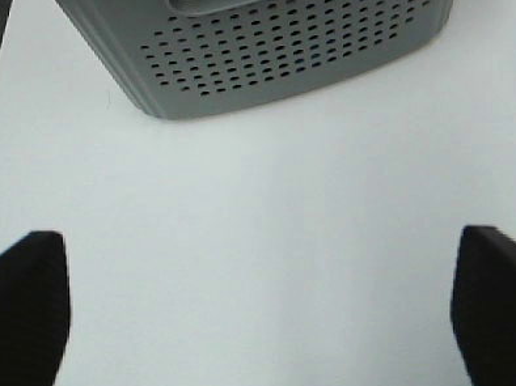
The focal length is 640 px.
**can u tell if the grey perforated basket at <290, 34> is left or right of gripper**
I'd say right.

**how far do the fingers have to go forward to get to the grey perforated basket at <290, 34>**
Approx. 9.9 inches.

